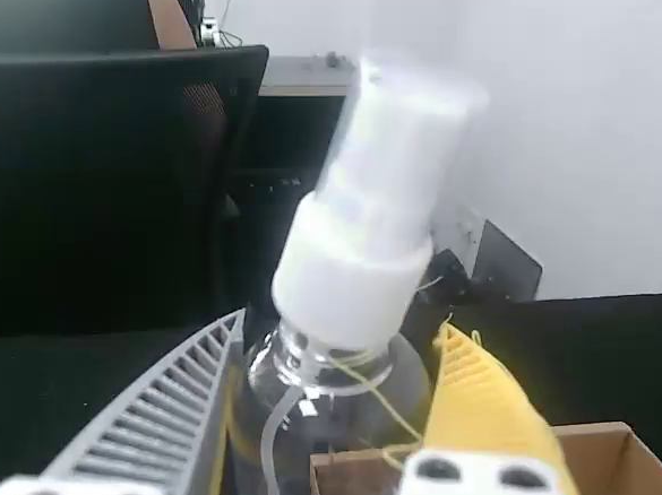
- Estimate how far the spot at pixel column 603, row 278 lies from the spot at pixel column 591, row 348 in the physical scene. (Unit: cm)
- about 53.1 centimeters
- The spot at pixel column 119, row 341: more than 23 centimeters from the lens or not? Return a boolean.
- true
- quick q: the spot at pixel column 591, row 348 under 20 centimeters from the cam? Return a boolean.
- false
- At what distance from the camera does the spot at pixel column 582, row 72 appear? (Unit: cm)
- about 86.7 centimeters
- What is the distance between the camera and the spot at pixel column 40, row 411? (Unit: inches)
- about 12.4 inches
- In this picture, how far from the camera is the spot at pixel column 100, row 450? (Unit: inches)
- about 3.2 inches
